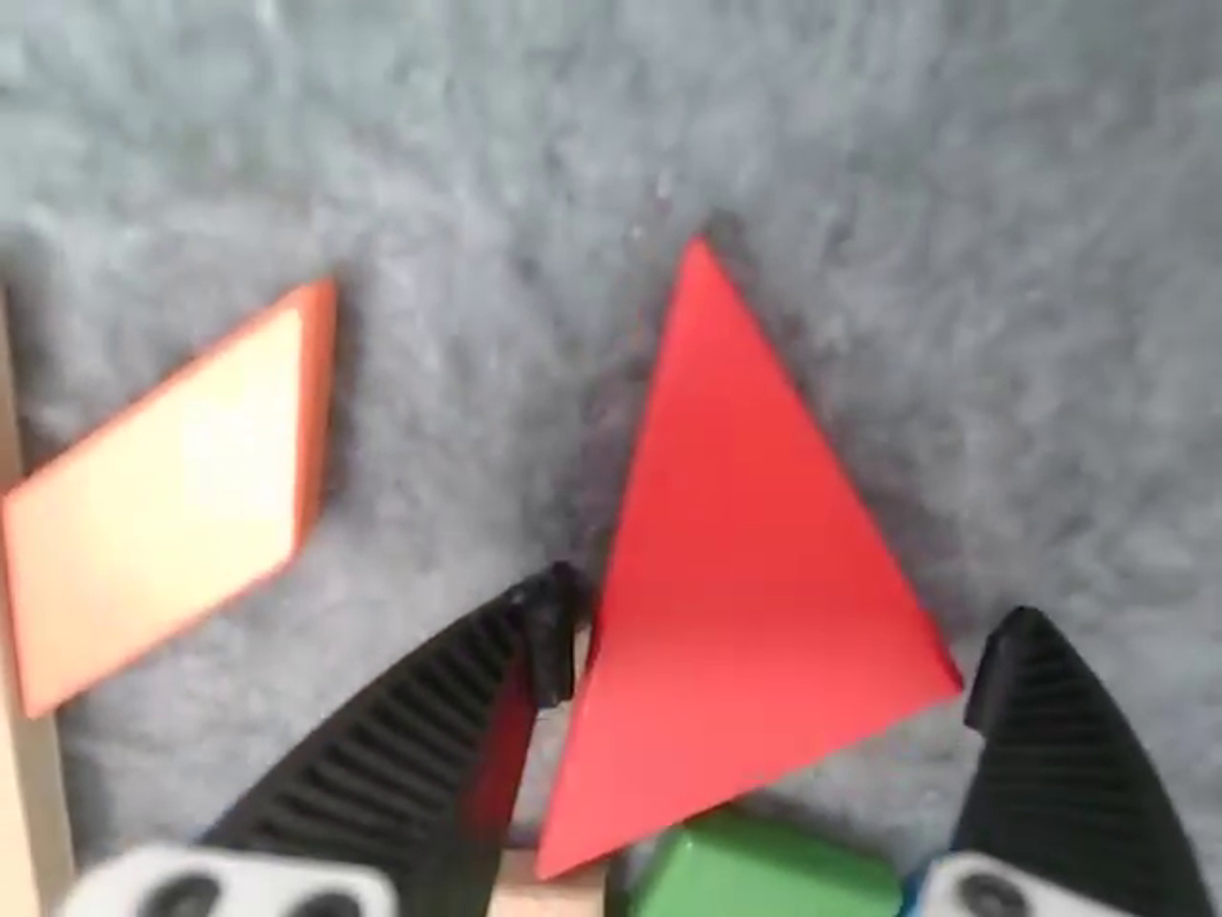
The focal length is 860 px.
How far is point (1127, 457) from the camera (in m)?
0.107
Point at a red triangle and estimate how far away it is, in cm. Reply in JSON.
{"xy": [745, 554], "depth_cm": 10.7}
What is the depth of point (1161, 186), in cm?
9.4
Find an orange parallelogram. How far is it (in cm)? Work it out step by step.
Position in the image: (174, 497)
Edges: (120, 413), (245, 591)
Size in the image = √((245 − 120)² + (591 − 413)²) = 218 px
Physical size ≈ 2.6 cm
Distance from the camera = focal length × physical size / size in the image = 860 × 2.6 / 218 = 10.3 cm
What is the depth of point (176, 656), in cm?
12.4
